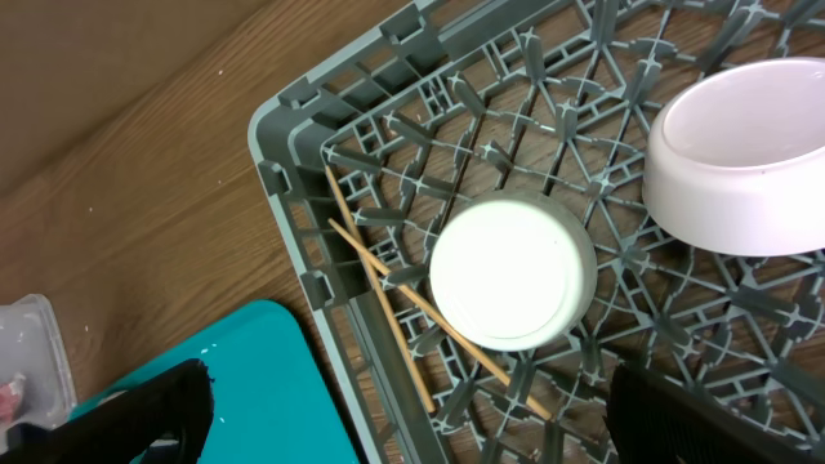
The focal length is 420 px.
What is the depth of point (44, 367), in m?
0.58
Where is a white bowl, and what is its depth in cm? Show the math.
Pixel: (735, 163)
Opposite edges: (734, 68), (734, 254)
Apparent size = 254 − 68 = 186 px
Actual size ≈ 10.1 cm
Distance = focal length × actual size / apparent size = 420 × 10.1 / 186 = 22.8 cm
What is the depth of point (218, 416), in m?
0.47
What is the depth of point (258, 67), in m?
0.46
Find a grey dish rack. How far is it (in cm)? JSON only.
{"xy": [494, 94], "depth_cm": 35.8}
